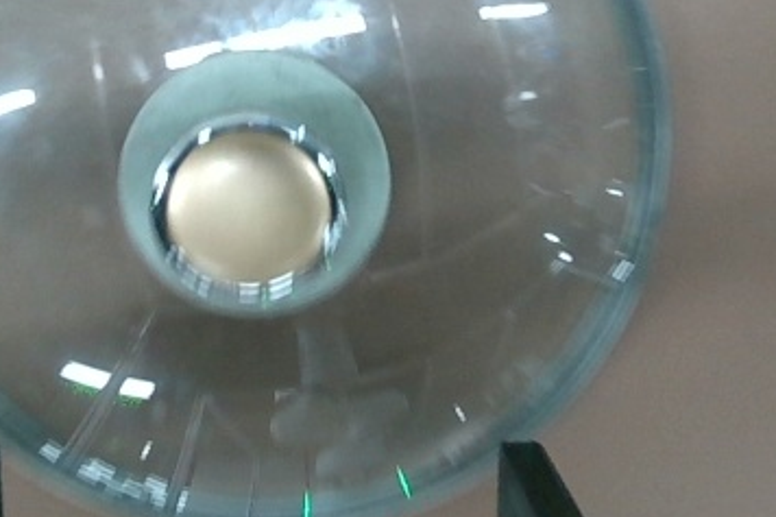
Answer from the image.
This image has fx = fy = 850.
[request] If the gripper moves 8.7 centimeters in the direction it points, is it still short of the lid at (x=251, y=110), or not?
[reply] No
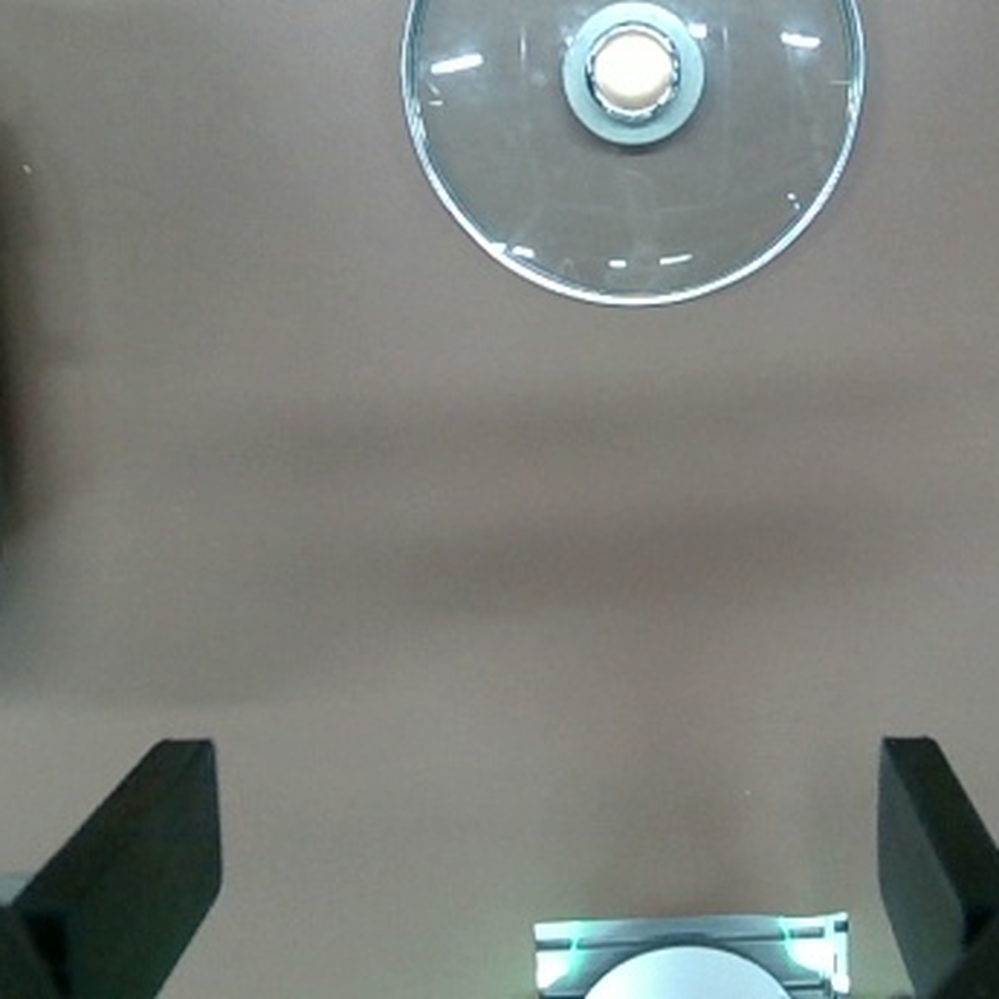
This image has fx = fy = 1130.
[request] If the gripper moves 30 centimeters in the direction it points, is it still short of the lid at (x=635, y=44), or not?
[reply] Yes
